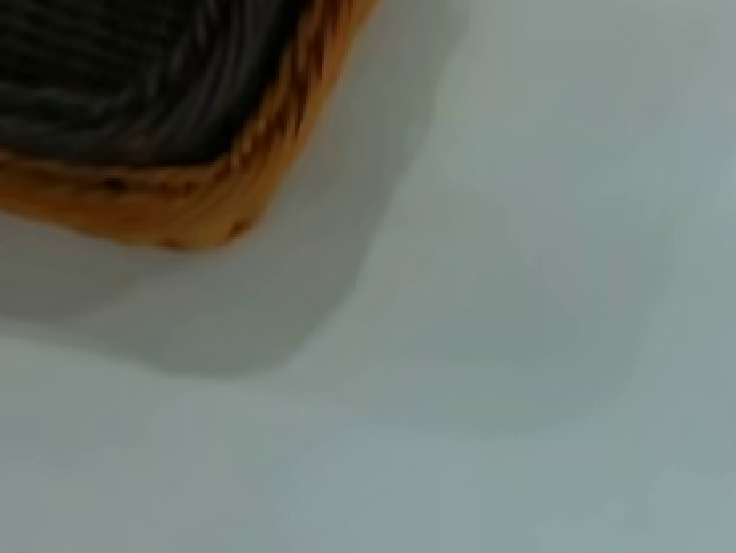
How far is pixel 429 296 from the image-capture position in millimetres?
479

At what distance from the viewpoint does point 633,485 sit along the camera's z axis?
454 mm

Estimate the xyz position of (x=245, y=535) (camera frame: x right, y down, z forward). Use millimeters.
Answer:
(-35, 73, 455)

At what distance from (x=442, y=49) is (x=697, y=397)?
0.136 meters

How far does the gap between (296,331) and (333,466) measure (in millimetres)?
43

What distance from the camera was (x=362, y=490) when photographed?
0.458 m

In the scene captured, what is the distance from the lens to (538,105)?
50.1cm

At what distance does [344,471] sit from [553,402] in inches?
2.52

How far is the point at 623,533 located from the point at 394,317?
0.092 metres

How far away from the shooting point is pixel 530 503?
453 mm

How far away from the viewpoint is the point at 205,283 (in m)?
0.485

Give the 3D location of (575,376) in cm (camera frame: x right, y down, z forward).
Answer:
(6.0, 2.9, 46.7)

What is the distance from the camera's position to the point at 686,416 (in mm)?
461

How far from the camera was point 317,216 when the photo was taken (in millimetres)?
491

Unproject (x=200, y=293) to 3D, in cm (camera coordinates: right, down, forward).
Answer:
(-5.0, 0.5, 48.4)

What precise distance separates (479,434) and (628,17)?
145 millimetres

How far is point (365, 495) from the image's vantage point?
18.00 inches

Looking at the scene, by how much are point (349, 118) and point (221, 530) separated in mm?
135
